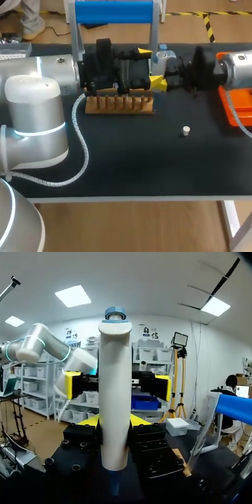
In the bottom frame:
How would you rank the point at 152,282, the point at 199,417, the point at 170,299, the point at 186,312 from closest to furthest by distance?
the point at 152,282 < the point at 170,299 < the point at 186,312 < the point at 199,417

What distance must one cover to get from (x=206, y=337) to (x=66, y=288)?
345.3cm

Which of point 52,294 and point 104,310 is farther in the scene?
point 104,310

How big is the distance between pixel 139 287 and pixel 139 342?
1.199 metres

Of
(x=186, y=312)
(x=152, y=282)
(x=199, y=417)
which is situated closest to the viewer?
(x=152, y=282)

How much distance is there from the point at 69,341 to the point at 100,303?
1.240 metres

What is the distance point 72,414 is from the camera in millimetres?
1979

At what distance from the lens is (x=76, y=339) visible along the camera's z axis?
2.500m

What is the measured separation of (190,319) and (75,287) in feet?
9.184

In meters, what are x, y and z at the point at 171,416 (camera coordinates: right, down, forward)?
(0.807, 0.666, 1.728)

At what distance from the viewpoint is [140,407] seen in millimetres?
1800

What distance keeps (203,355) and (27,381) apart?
501.6cm

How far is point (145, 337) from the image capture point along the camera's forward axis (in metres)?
2.393

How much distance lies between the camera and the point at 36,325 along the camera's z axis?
35.6 cm

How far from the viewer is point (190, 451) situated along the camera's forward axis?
338 mm

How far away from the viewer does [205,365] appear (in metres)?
2.294

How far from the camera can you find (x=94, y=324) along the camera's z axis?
2.480m

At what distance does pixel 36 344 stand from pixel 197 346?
3.027 m

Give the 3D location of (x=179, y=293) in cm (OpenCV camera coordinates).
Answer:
(105.6, -154.9, 145.0)

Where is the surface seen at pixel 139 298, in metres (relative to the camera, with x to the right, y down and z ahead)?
(0.312, -1.590, 1.806)

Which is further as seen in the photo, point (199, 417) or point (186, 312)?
point (199, 417)

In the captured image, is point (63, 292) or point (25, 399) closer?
point (63, 292)

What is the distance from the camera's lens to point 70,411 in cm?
198.7
